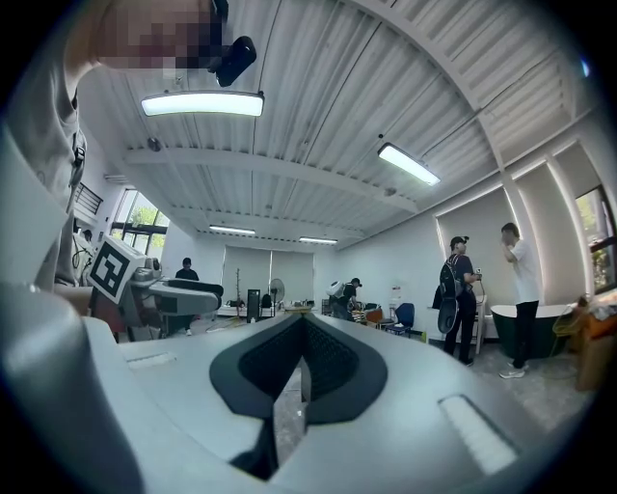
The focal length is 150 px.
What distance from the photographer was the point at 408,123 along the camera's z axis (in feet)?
3.734

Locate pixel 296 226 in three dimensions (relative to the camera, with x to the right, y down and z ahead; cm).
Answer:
(-29.4, -46.9, 381.0)

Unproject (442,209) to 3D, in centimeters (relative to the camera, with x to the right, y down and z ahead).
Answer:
(279.0, -70.9, 234.5)

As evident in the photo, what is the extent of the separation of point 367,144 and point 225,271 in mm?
5304

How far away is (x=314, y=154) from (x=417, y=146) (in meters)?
1.377

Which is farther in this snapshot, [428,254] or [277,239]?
[277,239]

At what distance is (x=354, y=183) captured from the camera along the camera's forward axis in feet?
7.031

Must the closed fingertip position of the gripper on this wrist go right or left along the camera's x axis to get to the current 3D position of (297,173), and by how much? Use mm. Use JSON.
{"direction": "left", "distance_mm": 131}

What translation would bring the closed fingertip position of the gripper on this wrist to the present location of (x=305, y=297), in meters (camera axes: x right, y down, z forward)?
(-0.085, 1.962, 5.162)

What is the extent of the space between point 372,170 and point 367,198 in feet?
2.531

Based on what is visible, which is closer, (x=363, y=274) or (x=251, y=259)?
(x=363, y=274)

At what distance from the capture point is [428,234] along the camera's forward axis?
2619 mm

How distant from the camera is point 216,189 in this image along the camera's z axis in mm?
2367

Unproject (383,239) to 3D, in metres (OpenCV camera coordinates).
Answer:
(2.127, -0.119, 3.823)

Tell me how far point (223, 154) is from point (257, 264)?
4095mm

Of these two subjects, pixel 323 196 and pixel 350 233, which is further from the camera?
pixel 350 233

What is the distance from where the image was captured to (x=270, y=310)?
4729mm

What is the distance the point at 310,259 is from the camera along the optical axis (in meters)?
5.699

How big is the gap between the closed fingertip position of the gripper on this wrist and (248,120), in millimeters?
1878

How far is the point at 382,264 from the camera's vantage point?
12.301ft

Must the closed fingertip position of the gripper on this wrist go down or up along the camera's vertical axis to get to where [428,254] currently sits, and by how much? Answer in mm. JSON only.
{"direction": "down", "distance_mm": 166}

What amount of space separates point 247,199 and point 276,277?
324.3 cm

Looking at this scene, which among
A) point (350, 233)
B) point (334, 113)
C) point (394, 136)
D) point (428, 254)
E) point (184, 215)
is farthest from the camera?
point (350, 233)

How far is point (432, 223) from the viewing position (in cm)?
254.8

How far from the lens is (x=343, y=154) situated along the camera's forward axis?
1.723 m

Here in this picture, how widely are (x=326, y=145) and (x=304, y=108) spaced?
53.9 cm

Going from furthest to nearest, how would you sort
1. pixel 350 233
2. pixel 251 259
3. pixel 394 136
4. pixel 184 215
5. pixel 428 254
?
pixel 251 259 → pixel 350 233 → pixel 184 215 → pixel 428 254 → pixel 394 136
